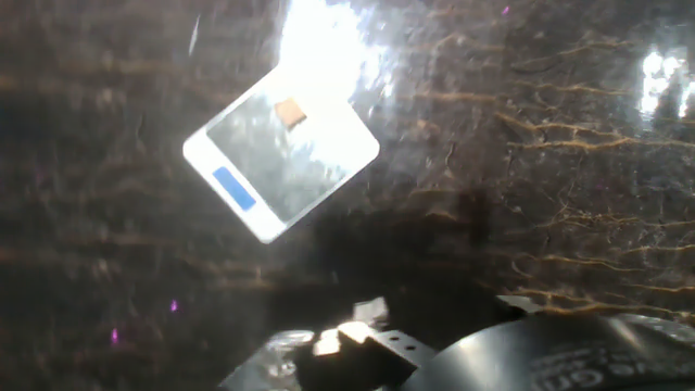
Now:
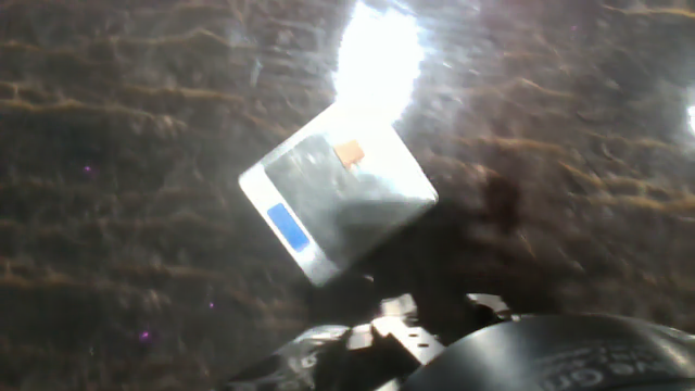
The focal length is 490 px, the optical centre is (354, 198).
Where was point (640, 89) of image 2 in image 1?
[567, 39]
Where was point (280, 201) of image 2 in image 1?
[224, 164]
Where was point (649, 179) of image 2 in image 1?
[584, 124]
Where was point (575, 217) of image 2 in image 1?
[514, 166]
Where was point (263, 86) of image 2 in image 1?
[201, 55]
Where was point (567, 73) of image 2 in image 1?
[498, 27]
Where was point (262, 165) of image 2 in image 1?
[204, 129]
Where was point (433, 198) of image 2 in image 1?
[377, 150]
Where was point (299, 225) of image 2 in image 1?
[244, 186]
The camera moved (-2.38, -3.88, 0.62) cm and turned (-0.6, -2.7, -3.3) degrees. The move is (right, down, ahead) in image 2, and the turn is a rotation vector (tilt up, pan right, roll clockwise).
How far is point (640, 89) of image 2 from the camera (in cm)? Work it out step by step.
Same point in image 1: (567, 39)
Lens distortion: small
Without the rotation = (567, 39) rotated by (0.6, 2.7, 3.3) degrees = (605, 43)
Shift in y = 43 - 89 = -46 px
Pixels from centre = 43 - 198 = -155 px
Depth = (focal length * move down - pixels from centre * move ahead) / shift = (490 * (-3.88) - (-155) * 0.62) / (-46) = (-1901.2 - (-96.1)) / (-46) = -1805.1 / (-46) = 39.2 cm
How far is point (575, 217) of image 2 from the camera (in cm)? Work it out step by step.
Same point in image 1: (514, 166)
Lens distortion: small
Without the rotation = (514, 166) rotated by (0.6, 2.7, 3.3) degrees = (542, 170)
Shift in y = 170 - 217 = -47 px
Pixels from centre = 170 - 198 = -28 px
Depth = (focal length * move down - pixels from centre * move ahead) / shift = (490 * (-3.88) - (-28) * 0.62) / (-47) = (-1901.2 - (-17.36)) / (-47) = -1883.84 / (-47) = 40.1 cm
